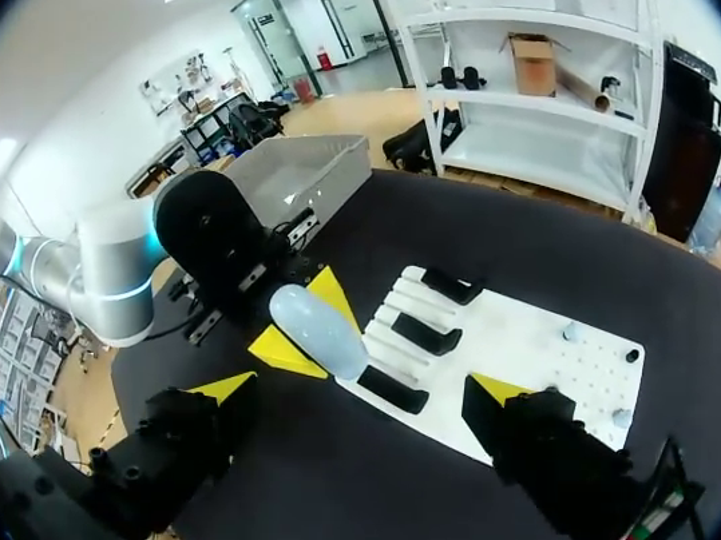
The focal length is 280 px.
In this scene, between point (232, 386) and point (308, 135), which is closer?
point (232, 386)

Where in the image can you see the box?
(298, 167)

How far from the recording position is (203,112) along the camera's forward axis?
3239 millimetres

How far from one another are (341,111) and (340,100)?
0.505 meters

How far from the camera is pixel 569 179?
1.092 meters

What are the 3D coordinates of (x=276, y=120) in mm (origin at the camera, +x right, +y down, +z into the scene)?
(-846, -1490, 2456)

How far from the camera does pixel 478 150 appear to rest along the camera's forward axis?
56.98 inches

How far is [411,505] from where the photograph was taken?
0.176m

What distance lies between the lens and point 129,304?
24.4 cm

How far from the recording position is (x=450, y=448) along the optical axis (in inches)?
7.85

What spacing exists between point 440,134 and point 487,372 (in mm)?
1576

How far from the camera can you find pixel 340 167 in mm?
422

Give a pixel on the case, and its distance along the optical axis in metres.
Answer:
(319,330), 0.116 metres

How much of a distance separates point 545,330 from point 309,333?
0.757 ft

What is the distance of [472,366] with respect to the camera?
235 millimetres

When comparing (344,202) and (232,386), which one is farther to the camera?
(344,202)

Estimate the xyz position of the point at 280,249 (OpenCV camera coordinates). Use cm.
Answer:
(-5.7, -1.5, 19.5)

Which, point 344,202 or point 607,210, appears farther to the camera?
point 607,210

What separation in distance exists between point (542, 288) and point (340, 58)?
4.168 m
